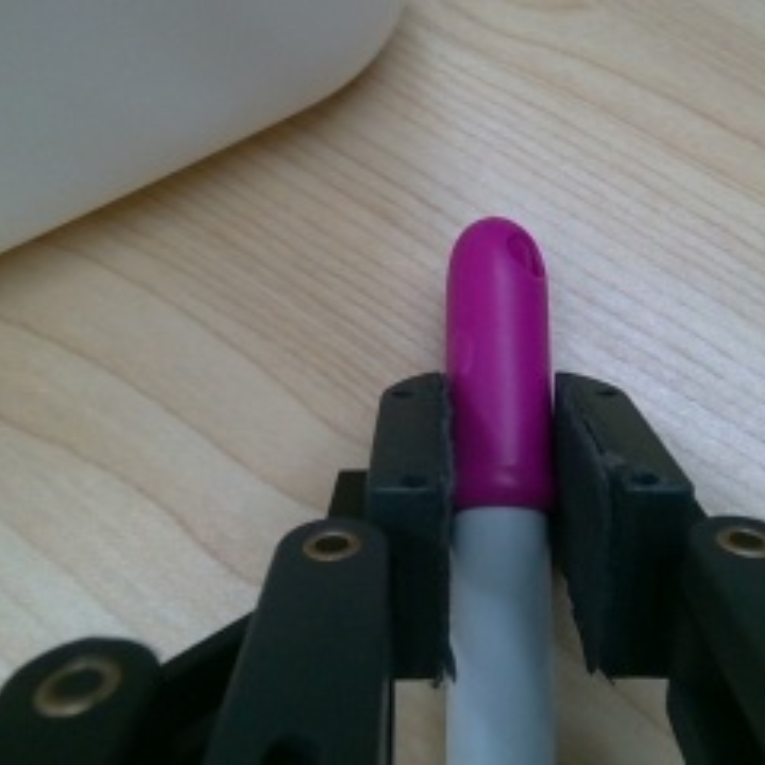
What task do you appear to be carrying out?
Grasping a capped marker
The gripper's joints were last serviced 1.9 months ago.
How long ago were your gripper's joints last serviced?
They were last serviced 1.9 months ago.
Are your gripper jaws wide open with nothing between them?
No, there is a marker-like object between the jaws.
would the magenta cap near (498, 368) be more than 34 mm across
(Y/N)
N.
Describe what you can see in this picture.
A black two-jaw gripper is around a marker-like object with a magenta cap and a pale grey body, above a light wood-grain surface with a smooth white object at the upper left.
